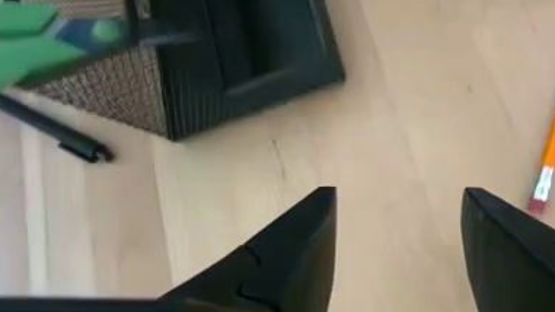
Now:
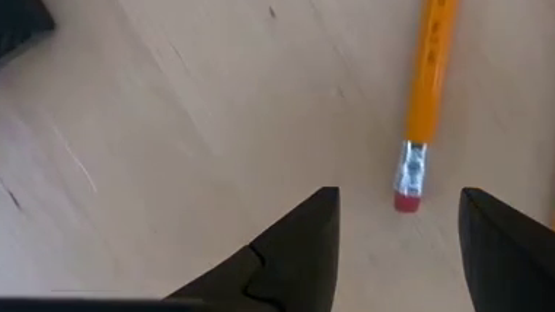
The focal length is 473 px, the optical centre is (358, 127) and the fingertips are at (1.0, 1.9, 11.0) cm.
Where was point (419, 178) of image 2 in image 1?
[546, 189]
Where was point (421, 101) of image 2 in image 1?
[554, 143]
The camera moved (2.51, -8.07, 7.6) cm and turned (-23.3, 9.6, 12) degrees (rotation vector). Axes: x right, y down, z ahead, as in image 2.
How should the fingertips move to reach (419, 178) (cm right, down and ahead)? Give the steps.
Match in image 1: (546, 189)
Lens distortion: small
With the camera's turn undone = (546, 189) rotated by (23.3, -9.6, -12) degrees = (453, -37)
Parallax in y = -37 - 178 = -215 px
Pixels from centre = -37 - 127 = -164 px
Depth = (focal length · move down - pixels from centre · move ahead) / parallax = (473 · (-8.07) - (-164) · 7.6) / (-215) = (-3817.11 - (-1246.4)) / (-215) = -2570.71 / (-215) = 12.0 cm
Right of the camera = (x - centre x) · depth / focal length = (419 - 358) · 12.0 / 473 = 1.5 cm
Down from the camera = (y - centre y) · depth / focal length = (178 - 127) · 12.0 / 473 = 1.3 cm
From the fingertips = (right, down, depth) - fingertips = (1.5, 1.3, 12.0) - (1.0, 1.9, 11.0) = (0.5, -0.6, 1.0) cm
Would the fingertips close on that exact spot? maybe
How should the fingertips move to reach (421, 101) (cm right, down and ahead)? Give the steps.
Match in image 1: (554, 143)
Lens distortion: small
With the camera's turn undone = (554, 143) rotated by (23.3, -9.6, -12) degrees = (457, -88)
Parallax in y = -88 - 101 = -189 px
Pixels from centre = -88 - 127 = -215 px
Depth = (focal length · move down - pixels from centre · move ahead) / parallax = (473 · (-8.07) - (-215) · 7.6) / (-189) = (-3817.11 - (-1634)) / (-189) = -2183.11 / (-189) = 11.6 cm
Right of the camera = (x - centre x) · depth / focal length = (421 - 358) · 11.6 / 473 = 1.5 cm
Down from the camera = (y - centre y) · depth / focal length = (101 - 127) · 11.6 / 473 = -0.6 cm
From the fingertips = (right, down, depth) - fingertips = (1.5, -0.6, 11.6) - (1.0, 1.9, 11.0) = (0.5, -2.5, 0.6) cm
Would the fingertips close on that exact spot? no
